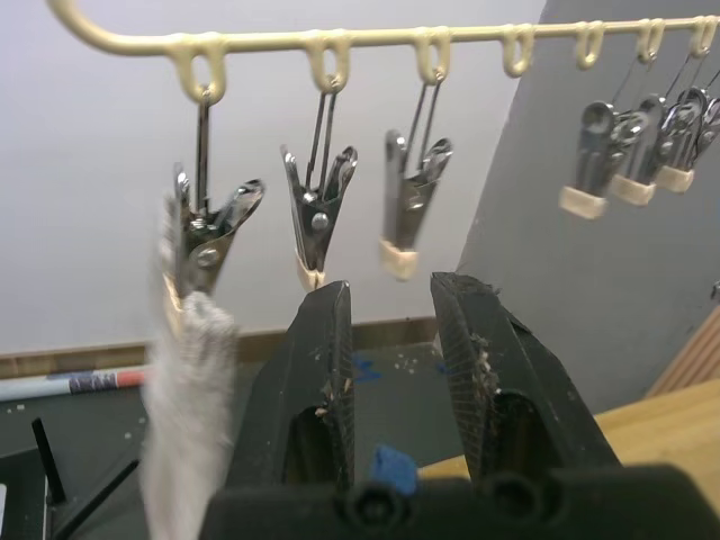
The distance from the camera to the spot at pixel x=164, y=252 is 14 cm.
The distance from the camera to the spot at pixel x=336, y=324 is 8 cm.
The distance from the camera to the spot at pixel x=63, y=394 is 95 cm.
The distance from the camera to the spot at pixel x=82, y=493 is 80 cm.
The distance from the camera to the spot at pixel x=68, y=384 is 95 cm.
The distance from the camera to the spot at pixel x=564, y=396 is 7 cm.
